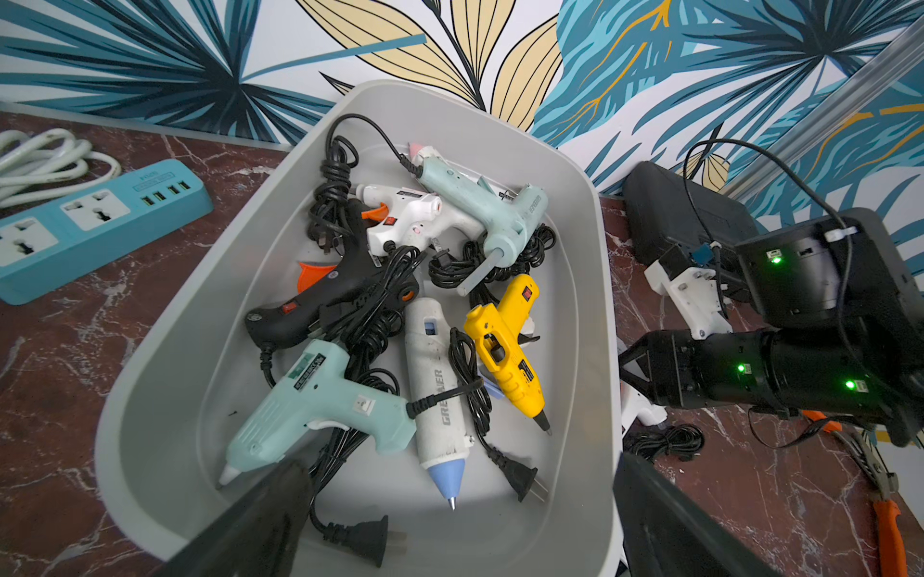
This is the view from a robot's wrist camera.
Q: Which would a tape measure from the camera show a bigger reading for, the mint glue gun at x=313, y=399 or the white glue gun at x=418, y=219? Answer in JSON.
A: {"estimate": "the white glue gun"}
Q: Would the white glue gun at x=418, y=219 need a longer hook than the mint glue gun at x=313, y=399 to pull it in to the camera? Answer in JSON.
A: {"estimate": "yes"}
